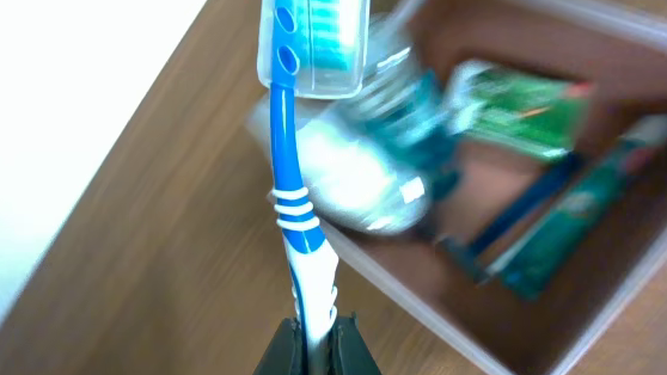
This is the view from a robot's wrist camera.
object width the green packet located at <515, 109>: 5.4 cm
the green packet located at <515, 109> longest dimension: 9.0 cm
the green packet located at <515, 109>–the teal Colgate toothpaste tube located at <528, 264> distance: 10.9 cm
